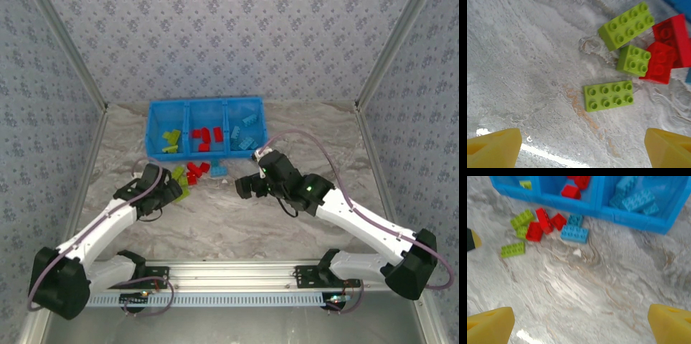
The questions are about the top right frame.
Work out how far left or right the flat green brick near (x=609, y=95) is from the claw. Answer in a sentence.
The side-to-side move that centers the gripper on the flat green brick near (x=609, y=95) is 3.2 cm right.
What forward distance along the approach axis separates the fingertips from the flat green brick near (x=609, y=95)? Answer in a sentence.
The gripper's remaining advance to be level with the flat green brick near (x=609, y=95) is 7.7 cm.
